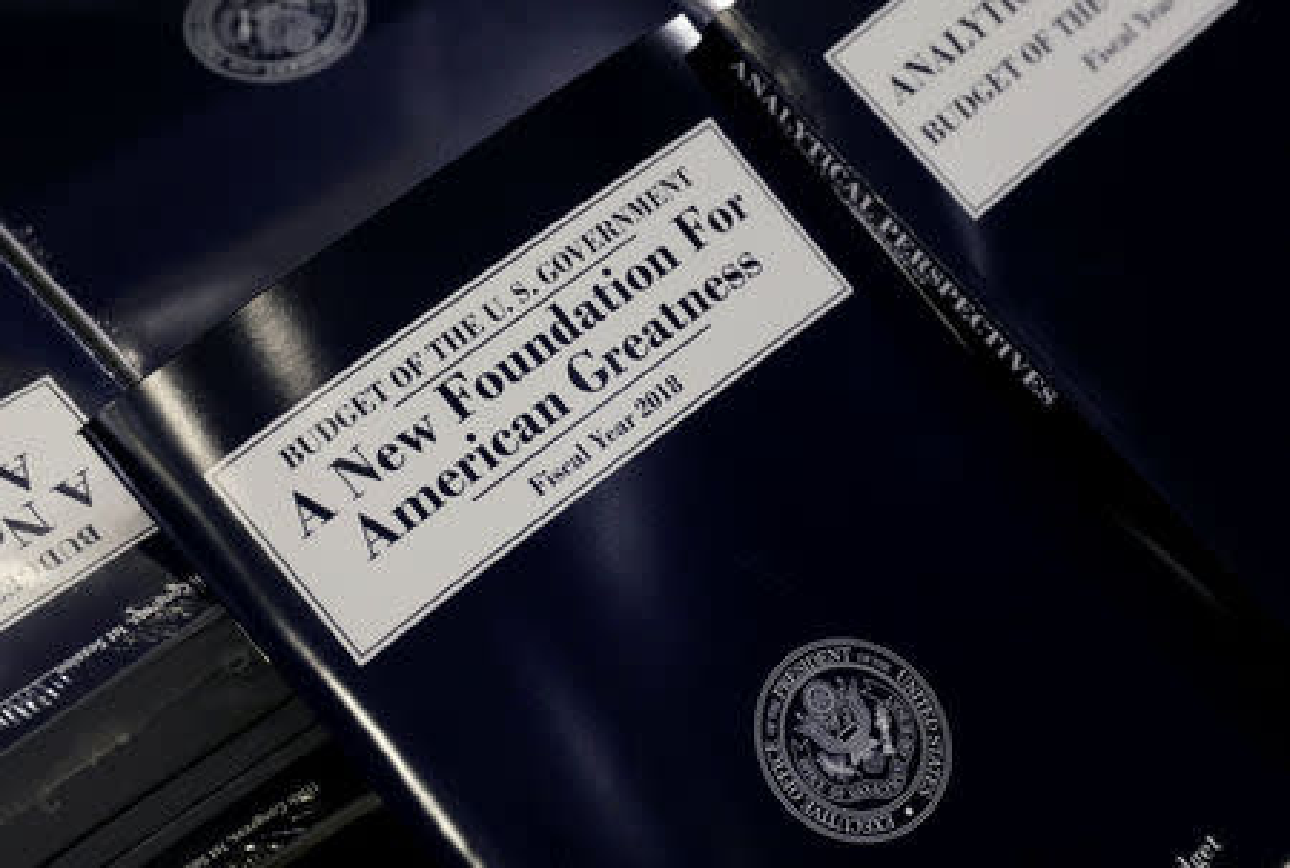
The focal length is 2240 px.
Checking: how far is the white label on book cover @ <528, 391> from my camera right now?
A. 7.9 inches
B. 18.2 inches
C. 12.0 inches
B
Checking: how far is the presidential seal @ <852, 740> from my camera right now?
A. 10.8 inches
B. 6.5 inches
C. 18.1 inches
C
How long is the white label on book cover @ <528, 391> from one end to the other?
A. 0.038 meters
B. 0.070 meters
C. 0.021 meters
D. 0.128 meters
D
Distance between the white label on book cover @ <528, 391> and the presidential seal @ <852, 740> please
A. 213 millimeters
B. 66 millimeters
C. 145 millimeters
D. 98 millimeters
D
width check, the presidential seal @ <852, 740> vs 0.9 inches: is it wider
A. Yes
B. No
A
